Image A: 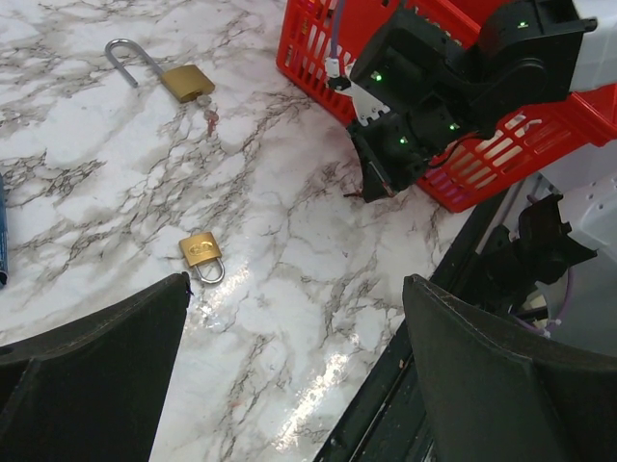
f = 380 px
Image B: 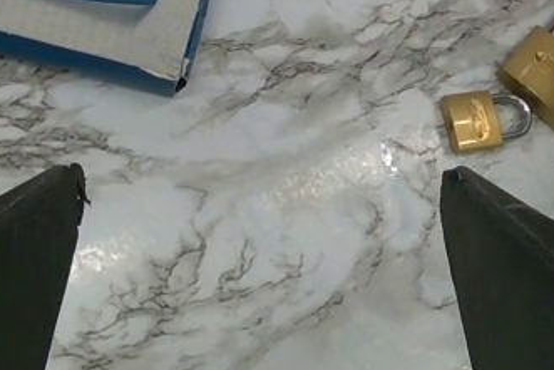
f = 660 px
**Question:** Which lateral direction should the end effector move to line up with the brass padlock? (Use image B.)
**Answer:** right

